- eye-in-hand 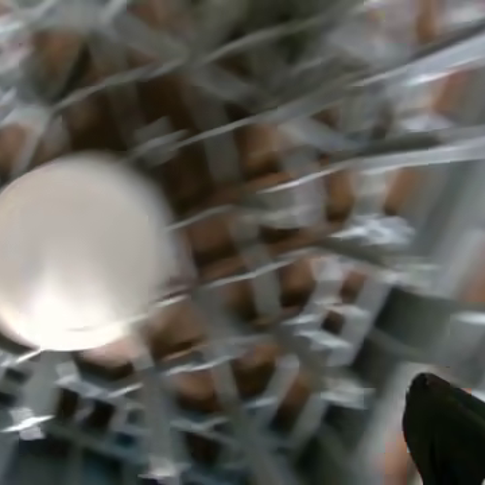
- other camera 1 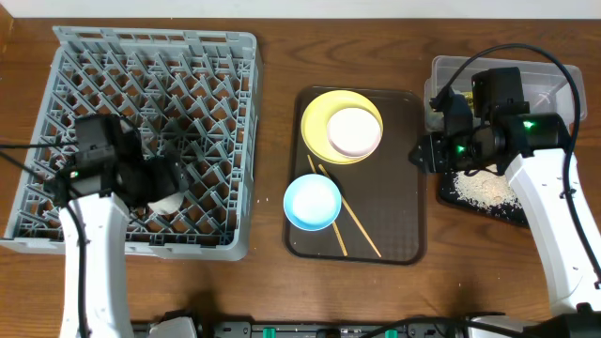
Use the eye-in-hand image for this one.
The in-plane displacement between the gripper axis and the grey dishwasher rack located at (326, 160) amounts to 3 in right and 0 in up.
